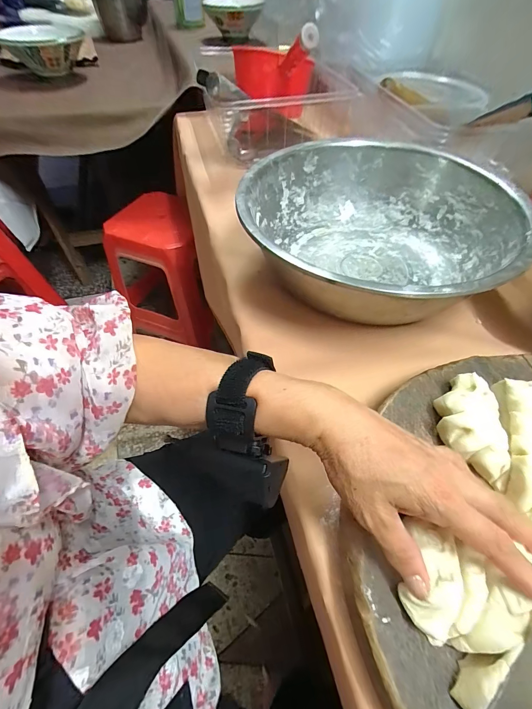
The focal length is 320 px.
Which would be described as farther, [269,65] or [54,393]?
[269,65]

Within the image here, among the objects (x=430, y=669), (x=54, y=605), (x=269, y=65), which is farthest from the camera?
(x=269, y=65)

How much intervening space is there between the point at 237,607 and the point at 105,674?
72.2 centimetres

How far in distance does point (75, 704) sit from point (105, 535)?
0.114 metres

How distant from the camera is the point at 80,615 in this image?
20.5 centimetres

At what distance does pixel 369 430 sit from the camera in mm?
195

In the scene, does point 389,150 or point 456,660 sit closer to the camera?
point 456,660

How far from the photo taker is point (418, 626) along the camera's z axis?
0.587ft

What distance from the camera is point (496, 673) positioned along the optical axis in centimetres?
15.8

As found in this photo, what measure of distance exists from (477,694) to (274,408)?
189 millimetres

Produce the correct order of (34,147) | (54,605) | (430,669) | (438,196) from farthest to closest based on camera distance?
(34,147) → (438,196) → (54,605) → (430,669)

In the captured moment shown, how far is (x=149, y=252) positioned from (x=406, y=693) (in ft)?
3.329

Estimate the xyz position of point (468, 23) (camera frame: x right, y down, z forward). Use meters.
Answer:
(0.441, -0.712, 0.725)

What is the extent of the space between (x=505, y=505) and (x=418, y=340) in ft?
0.717

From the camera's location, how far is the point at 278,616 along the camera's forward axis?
0.754m

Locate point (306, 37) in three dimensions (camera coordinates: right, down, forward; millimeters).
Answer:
(72, -546, 584)

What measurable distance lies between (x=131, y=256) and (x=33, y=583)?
959 millimetres

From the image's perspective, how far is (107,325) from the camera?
0.226 metres

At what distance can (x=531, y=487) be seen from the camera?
21.2 cm

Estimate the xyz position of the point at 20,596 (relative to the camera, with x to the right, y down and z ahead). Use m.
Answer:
(-0.127, 0.126, 0.158)

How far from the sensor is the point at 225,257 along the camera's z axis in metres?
0.481

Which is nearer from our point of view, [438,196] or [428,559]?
[428,559]

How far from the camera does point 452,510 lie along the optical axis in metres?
0.170
